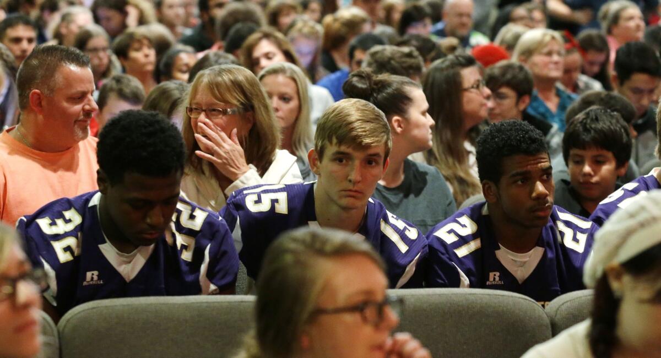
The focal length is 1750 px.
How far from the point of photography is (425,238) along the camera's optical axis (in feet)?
20.5

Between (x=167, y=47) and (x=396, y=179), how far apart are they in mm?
6166

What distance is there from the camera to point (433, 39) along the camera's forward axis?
14.2 m

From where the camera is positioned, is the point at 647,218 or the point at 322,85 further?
the point at 322,85

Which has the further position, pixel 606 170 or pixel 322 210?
pixel 606 170

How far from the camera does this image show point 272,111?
24.5ft

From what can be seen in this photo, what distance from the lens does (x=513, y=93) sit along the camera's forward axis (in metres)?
10.9

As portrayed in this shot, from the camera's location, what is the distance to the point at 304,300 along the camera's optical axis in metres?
3.43

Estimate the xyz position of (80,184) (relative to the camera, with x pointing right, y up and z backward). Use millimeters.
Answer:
(-964, -20, -6719)

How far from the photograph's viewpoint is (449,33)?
17875 mm

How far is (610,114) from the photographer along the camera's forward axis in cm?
812

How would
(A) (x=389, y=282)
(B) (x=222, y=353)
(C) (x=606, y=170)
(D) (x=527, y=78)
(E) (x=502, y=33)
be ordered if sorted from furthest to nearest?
(E) (x=502, y=33), (D) (x=527, y=78), (C) (x=606, y=170), (A) (x=389, y=282), (B) (x=222, y=353)

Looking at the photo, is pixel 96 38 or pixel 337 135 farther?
pixel 96 38

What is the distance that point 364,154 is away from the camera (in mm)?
6051

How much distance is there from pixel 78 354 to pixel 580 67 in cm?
1101

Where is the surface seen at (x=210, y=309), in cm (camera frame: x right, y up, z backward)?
(-34, -37, -491)

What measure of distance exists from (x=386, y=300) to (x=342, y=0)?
17.5 m

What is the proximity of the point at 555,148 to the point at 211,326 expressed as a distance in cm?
595

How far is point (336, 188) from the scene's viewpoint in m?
6.01

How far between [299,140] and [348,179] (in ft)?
10.1

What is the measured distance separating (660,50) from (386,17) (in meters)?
5.20

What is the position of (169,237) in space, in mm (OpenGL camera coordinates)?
(-498, -182, -5418)

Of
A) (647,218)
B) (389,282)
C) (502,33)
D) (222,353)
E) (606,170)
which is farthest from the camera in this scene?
(502,33)
